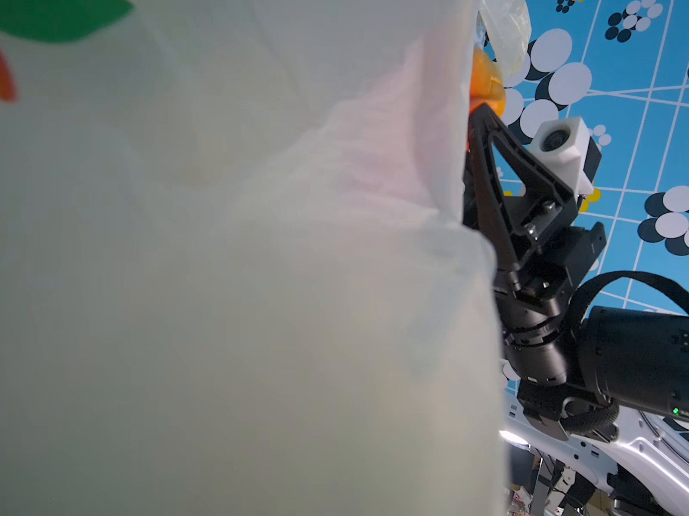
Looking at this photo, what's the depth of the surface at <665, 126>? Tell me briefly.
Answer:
The surface at <665, 126> appears at a camera distance of 459 millimetres.
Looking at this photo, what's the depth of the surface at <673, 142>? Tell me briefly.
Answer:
The surface at <673, 142> appears at a camera distance of 457 millimetres.
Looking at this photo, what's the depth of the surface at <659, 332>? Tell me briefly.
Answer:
The surface at <659, 332> appears at a camera distance of 163 millimetres.
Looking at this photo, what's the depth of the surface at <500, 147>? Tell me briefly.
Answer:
The surface at <500, 147> appears at a camera distance of 152 millimetres.
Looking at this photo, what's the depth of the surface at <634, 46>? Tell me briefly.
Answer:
The surface at <634, 46> appears at a camera distance of 463 millimetres.
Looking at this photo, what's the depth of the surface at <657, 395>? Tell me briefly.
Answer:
The surface at <657, 395> appears at a camera distance of 160 millimetres.
